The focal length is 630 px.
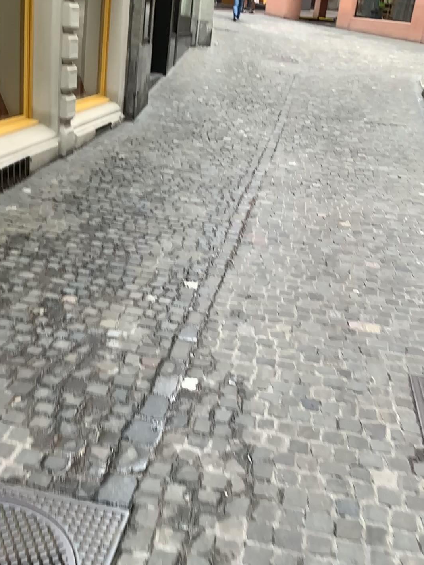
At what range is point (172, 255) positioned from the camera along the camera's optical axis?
440cm

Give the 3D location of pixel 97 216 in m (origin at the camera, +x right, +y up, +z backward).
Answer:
(-0.87, 0.50, -4.82)

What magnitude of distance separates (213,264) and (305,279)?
0.63 metres

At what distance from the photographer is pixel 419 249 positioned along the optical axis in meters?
4.85

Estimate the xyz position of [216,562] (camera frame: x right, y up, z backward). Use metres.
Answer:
(0.01, -0.88, -2.00)

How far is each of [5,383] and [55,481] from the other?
677 millimetres

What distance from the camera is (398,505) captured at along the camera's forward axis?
2331 mm

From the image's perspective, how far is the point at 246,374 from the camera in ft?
10.1

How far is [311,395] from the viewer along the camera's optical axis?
2.95 meters

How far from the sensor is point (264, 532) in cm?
213

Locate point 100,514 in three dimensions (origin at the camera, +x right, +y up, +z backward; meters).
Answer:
(-0.38, -0.78, -2.14)

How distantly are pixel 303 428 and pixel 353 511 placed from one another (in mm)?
486

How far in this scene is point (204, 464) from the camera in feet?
7.99

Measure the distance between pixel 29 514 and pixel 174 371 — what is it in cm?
110

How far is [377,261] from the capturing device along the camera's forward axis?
4.58m

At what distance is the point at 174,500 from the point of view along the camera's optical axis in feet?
7.36

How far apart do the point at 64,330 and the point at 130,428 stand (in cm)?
90
